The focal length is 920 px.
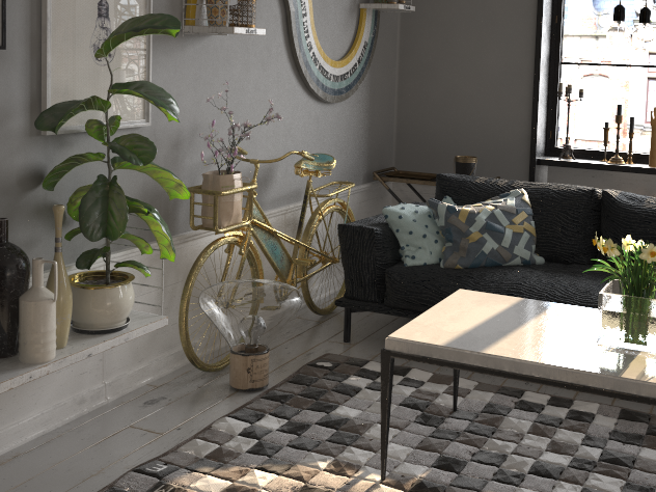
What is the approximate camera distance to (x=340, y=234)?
454cm

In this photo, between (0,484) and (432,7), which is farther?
(432,7)

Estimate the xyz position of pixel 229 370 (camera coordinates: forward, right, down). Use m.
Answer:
(3.98, -0.41, 0.51)

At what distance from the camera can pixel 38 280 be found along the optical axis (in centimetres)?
305

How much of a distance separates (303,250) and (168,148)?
105 centimetres

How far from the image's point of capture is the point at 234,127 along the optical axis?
13.0 feet

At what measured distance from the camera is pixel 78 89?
340cm

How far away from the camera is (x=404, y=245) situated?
178 inches

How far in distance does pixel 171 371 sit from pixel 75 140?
1.20 meters

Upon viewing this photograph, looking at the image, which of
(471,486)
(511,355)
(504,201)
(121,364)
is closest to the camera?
(511,355)

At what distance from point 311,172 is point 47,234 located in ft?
5.35

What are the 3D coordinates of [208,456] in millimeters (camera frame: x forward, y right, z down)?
(3321, -410, 716)

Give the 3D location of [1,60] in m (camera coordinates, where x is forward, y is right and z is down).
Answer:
(3.10, -1.10, -0.62)

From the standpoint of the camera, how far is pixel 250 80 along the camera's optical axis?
14.6 ft

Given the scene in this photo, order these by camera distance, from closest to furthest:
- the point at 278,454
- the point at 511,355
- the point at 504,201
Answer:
the point at 511,355 → the point at 278,454 → the point at 504,201

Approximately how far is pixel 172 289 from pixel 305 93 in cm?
142

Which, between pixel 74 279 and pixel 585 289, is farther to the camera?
pixel 585 289

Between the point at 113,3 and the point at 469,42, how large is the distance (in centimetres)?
285

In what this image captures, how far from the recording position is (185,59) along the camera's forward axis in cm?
398

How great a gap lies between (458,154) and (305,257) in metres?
1.65

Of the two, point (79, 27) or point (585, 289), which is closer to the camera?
point (79, 27)

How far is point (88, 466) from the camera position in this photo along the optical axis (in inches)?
129

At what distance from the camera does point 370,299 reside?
4.51 meters
